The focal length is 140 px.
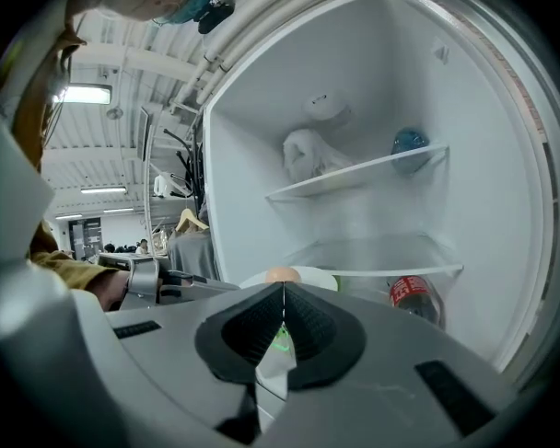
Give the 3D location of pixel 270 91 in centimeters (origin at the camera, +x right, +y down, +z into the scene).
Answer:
(-2.4, -29.1, 23.4)

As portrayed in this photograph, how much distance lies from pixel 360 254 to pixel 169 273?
0.563 m

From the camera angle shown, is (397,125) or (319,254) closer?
(397,125)

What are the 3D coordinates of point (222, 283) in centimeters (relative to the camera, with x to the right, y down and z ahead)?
(-7.5, 7.9, 16.9)

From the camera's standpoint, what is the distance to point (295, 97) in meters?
0.258

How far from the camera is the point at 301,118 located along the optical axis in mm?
333

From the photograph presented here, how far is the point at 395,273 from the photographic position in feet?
0.618

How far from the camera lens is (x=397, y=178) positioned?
37.8cm

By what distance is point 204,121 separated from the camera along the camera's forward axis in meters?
0.276

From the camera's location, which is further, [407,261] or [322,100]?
[407,261]

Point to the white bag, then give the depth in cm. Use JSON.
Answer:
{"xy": [310, 156], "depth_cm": 38.2}

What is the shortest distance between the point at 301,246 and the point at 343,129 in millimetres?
433

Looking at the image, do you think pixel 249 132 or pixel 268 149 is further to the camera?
pixel 268 149

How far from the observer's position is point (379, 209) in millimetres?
433

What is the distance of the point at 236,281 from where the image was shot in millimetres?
276

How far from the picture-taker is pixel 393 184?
389 mm

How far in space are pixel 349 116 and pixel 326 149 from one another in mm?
126

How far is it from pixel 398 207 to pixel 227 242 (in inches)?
21.07
